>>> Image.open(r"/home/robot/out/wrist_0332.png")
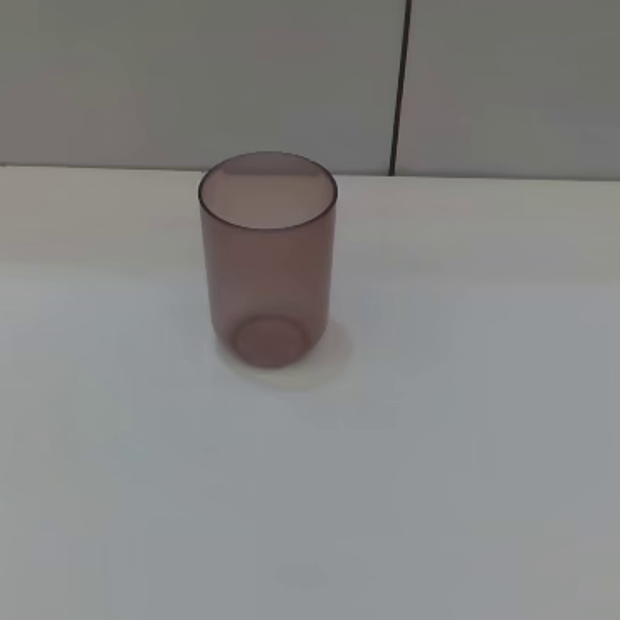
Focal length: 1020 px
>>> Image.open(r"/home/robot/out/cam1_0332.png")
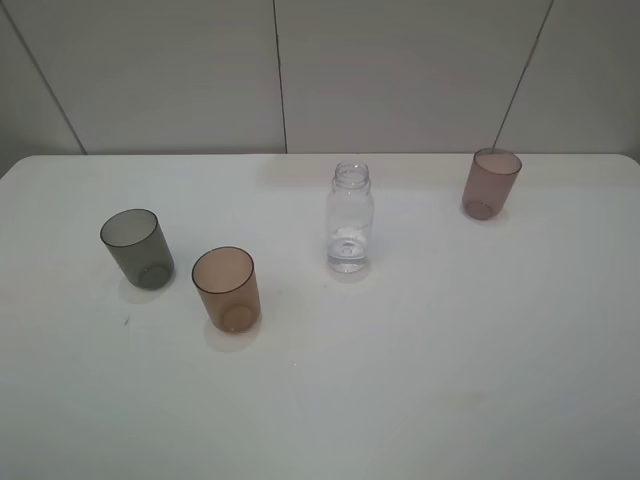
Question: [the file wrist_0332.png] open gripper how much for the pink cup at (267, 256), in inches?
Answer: 2.5 in.

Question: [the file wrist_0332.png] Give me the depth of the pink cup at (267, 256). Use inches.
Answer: 19.7 in.

